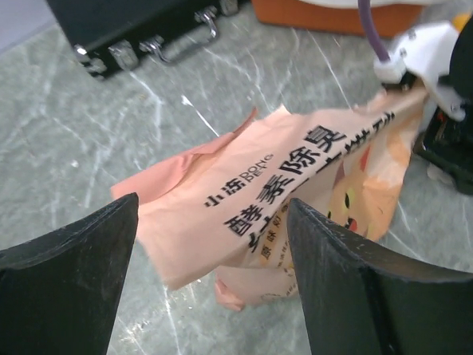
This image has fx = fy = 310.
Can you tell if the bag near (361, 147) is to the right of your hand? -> yep
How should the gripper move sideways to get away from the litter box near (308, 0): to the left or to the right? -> left
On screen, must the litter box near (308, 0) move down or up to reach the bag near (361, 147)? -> down
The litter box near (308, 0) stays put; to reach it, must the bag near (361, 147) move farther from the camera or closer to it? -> farther
